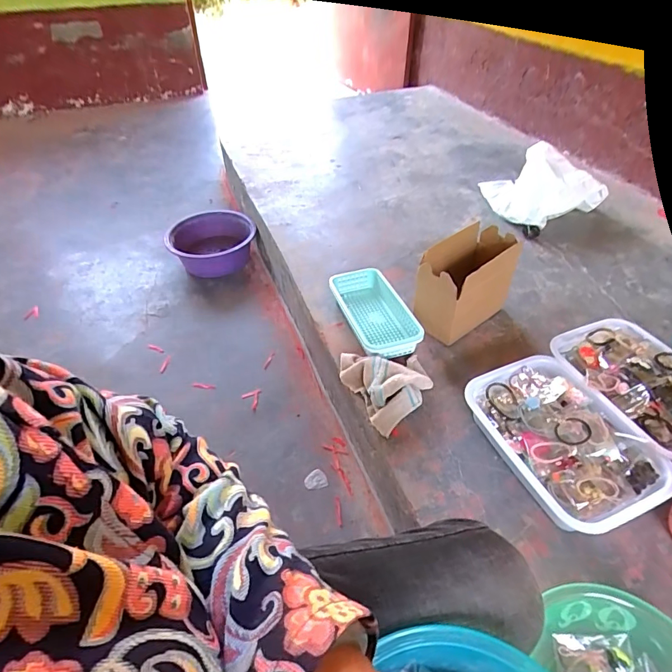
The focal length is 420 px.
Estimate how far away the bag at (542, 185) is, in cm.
126.8
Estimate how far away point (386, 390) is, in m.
0.795
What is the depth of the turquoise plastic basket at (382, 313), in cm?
94.1
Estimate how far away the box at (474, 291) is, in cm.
88.9
